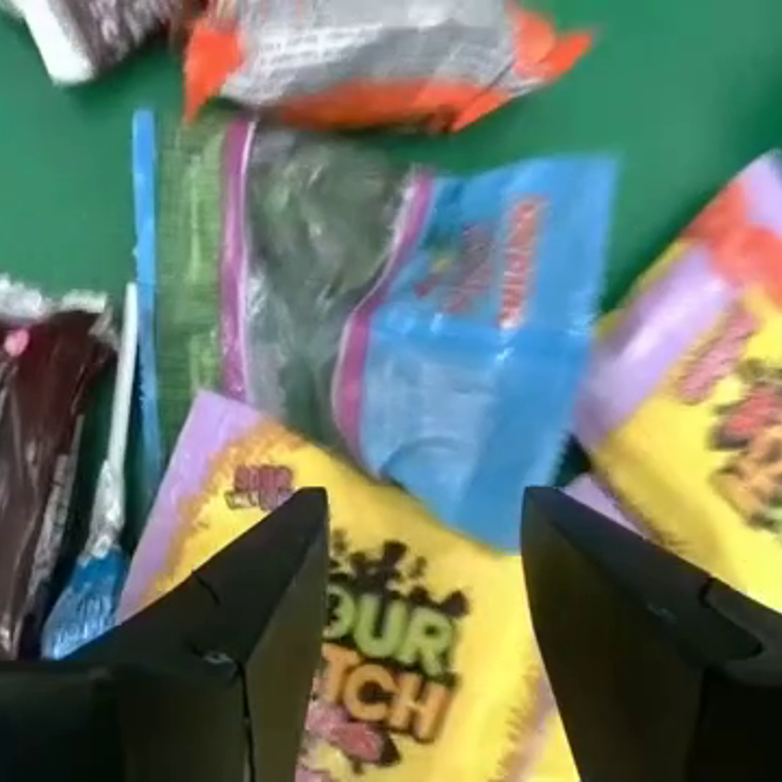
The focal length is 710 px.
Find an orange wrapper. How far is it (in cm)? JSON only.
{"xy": [363, 44], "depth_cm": 12.5}
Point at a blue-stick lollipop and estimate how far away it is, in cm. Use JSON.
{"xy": [105, 541], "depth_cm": 13.0}
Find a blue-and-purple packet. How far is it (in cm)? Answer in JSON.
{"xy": [429, 326], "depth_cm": 12.9}
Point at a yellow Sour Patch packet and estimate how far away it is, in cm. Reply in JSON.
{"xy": [374, 620], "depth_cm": 13.0}
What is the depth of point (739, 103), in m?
0.156
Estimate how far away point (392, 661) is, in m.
0.130
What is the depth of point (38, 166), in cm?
14.0
